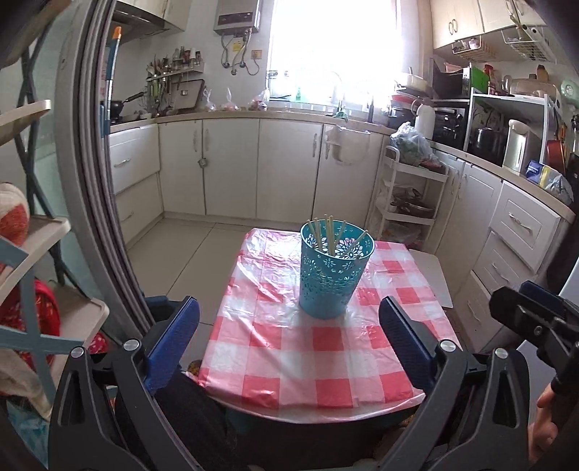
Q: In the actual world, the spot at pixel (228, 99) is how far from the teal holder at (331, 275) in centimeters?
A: approximately 160 centimeters
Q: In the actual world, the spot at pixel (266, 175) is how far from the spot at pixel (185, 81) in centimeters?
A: approximately 116 centimeters
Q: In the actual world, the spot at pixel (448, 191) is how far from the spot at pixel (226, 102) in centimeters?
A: approximately 172 centimeters
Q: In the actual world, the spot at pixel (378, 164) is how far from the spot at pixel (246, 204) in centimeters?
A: approximately 92 centimeters
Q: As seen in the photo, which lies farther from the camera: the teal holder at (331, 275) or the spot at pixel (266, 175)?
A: the spot at pixel (266, 175)
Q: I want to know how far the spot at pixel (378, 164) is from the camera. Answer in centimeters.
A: approximately 128 centimeters
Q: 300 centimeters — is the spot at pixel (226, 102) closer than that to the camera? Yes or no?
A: yes
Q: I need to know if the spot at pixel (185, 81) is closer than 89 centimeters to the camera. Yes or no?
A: no
